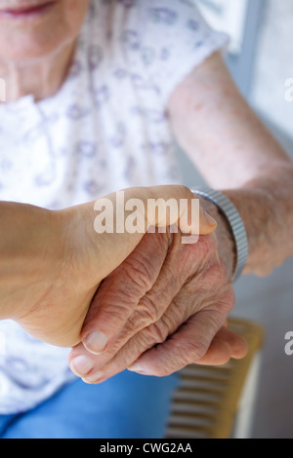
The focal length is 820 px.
The silver wristwatch, length end to end?

2.3 in

Depth of the silver wristwatch from the viewer?

23.1 in

